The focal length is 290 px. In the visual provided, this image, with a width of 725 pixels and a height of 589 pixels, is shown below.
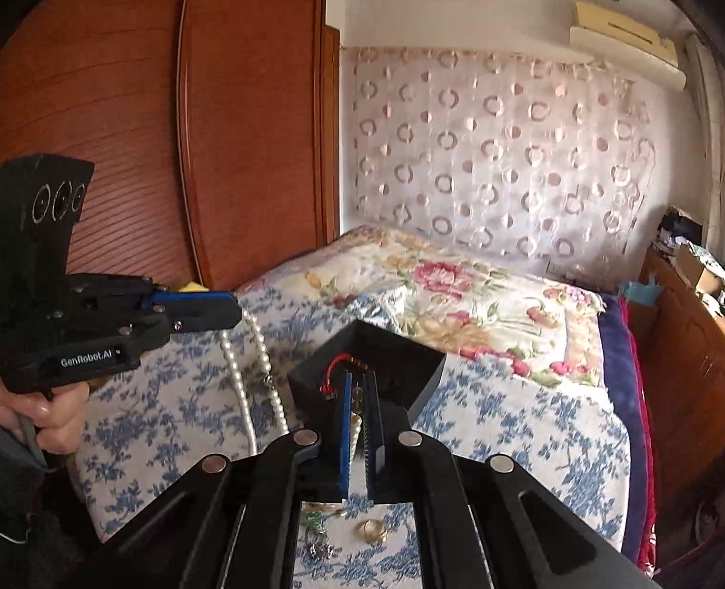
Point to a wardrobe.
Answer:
[168, 130]

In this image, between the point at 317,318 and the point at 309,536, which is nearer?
the point at 309,536

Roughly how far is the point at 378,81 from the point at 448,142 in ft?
2.410

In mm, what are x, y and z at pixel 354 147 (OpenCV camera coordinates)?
(-57, -1194, 2177)

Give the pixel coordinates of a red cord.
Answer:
(338,359)

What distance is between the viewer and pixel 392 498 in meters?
0.065

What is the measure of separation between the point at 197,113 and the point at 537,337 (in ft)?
4.503

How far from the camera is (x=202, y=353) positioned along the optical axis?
1.297 feet

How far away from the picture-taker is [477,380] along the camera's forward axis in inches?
13.86

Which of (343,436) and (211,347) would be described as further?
(211,347)

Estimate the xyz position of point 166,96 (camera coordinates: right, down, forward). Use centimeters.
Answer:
(-62.2, -64.9, 62.2)

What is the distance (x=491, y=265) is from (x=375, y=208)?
1.263 metres

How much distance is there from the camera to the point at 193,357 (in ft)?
1.263

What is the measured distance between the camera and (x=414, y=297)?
108.1 centimetres

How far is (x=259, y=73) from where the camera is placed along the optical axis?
856mm

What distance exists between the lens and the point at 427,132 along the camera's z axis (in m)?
1.843

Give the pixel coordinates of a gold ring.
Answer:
(372, 531)

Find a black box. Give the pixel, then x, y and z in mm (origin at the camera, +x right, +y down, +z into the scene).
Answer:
[406, 368], at (54, 90, 348)

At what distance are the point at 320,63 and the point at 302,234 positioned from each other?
0.889 m

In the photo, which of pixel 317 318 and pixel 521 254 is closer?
pixel 317 318

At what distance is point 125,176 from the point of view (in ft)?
2.027
